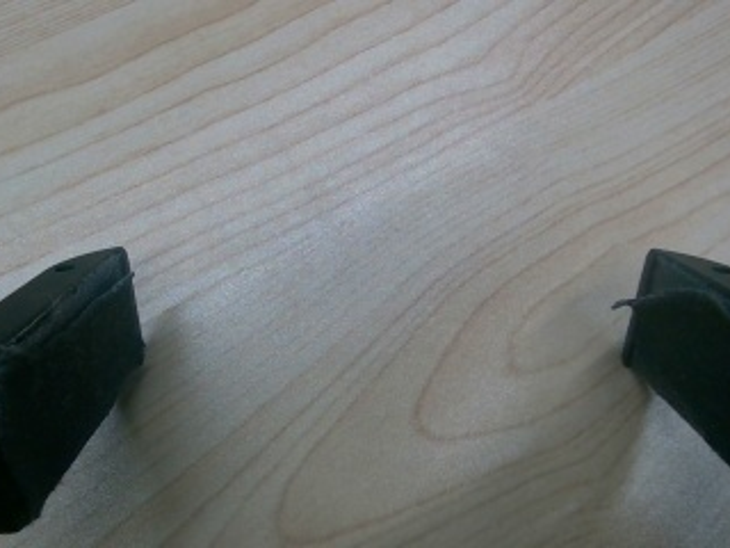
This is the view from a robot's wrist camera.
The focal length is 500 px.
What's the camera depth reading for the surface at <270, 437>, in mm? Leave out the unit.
92
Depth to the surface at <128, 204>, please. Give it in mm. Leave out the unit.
109
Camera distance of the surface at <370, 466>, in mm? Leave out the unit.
90
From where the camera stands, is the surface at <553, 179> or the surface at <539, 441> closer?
surface at <539, 441>
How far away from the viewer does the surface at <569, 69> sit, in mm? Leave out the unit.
128
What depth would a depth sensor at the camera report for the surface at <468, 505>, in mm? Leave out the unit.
89
